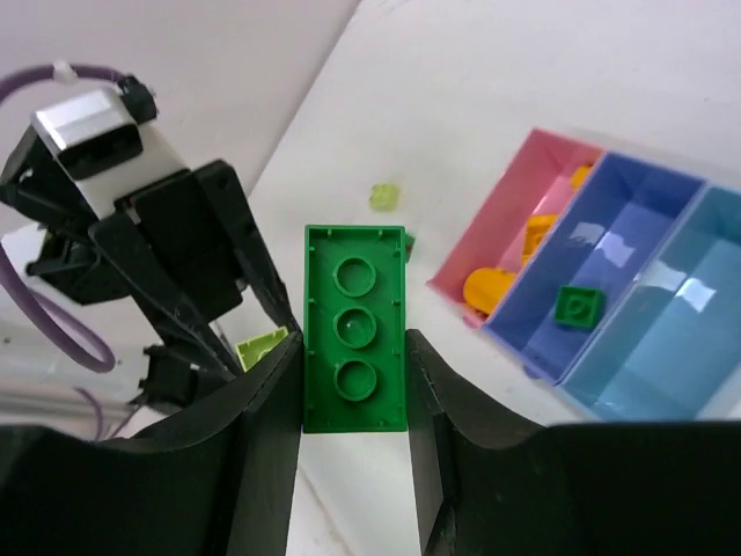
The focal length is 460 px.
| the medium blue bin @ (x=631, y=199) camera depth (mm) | 383 |
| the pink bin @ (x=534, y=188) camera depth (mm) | 427 |
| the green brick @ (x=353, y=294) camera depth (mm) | 139 |
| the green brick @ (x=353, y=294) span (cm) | 6.2 |
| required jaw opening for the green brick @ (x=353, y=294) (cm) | 3.0 |
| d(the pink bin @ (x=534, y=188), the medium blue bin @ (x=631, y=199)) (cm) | 8.3 |
